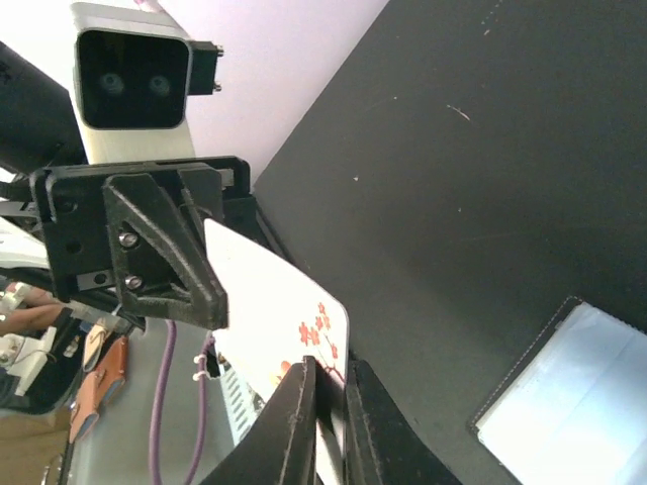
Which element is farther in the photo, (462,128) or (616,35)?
(462,128)

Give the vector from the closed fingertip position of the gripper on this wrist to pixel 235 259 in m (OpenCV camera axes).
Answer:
(-0.030, -0.028, 0.030)

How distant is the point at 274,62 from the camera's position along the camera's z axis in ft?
2.179

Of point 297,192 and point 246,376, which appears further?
point 297,192

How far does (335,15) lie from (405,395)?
2.059 ft

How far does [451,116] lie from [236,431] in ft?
1.250

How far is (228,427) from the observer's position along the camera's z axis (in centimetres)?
40.8

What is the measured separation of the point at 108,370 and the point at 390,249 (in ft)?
1.999

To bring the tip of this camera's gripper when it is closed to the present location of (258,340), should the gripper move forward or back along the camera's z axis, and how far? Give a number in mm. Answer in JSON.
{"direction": "forward", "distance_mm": 26}

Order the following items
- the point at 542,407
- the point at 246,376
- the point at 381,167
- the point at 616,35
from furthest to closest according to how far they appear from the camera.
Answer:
1. the point at 381,167
2. the point at 616,35
3. the point at 542,407
4. the point at 246,376

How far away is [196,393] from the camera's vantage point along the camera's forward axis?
49.5 centimetres

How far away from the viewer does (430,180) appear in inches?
14.33

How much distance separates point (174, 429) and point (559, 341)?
0.460 m

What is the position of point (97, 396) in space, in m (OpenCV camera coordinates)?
(-0.391, 0.269, 0.690)

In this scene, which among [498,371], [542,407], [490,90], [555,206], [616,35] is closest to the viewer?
[542,407]

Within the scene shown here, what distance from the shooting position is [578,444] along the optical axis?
0.187 m

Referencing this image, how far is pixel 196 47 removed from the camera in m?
0.163

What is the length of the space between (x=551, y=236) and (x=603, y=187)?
4.2 centimetres

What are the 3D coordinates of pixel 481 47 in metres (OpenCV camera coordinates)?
(0.165, -0.200, 0.400)

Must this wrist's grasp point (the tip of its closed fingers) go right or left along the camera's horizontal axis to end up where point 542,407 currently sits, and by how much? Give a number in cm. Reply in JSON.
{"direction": "right", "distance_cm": 11.4}

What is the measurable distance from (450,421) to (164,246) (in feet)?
0.673

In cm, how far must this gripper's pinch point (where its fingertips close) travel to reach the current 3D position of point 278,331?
2.1

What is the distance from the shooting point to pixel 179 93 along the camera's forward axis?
170mm

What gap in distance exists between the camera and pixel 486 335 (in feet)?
0.842

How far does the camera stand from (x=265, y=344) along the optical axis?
4.63 inches

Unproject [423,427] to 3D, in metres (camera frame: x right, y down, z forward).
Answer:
(0.068, 0.121, 0.259)

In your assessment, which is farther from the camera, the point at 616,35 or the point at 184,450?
the point at 184,450
